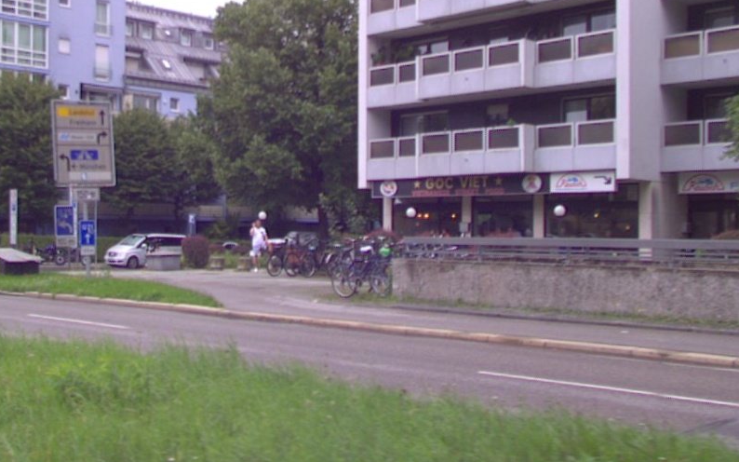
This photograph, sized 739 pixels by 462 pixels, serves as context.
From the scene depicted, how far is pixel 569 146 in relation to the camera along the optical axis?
31.7 m

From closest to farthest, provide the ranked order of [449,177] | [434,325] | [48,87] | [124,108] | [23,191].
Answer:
[434,325]
[449,177]
[23,191]
[48,87]
[124,108]

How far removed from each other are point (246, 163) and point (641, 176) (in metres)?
19.1

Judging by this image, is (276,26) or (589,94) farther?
(276,26)

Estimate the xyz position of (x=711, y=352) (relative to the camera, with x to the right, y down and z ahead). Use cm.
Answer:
(413, 144, 1217)

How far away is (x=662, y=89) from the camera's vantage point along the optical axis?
105 feet

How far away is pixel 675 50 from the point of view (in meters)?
31.7

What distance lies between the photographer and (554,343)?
13212mm

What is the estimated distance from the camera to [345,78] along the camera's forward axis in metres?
40.4

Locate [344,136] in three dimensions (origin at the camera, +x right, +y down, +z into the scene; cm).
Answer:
(-111, -390, 3963)

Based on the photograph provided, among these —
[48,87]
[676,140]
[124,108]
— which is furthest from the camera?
[124,108]

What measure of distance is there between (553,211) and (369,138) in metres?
7.80

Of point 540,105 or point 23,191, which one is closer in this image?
point 540,105

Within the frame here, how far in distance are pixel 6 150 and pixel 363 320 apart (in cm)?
3644

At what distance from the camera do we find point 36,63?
51749 millimetres

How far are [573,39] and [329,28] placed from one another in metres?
14.1

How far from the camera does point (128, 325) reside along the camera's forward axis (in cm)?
1549

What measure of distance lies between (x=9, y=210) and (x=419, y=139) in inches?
831

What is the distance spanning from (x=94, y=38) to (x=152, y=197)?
1117 centimetres

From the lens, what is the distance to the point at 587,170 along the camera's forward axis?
3109 centimetres

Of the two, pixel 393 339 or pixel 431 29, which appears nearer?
pixel 393 339

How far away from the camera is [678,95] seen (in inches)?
1297

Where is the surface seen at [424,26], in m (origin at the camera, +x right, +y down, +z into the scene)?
(1.99, -7.39, 34.99)
